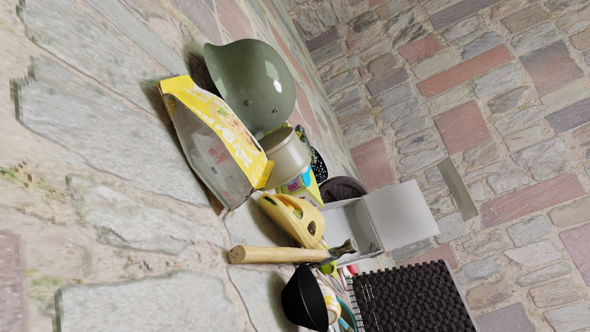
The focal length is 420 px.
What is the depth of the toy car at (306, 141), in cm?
105.1
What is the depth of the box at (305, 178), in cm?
107.9
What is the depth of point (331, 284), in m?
0.919
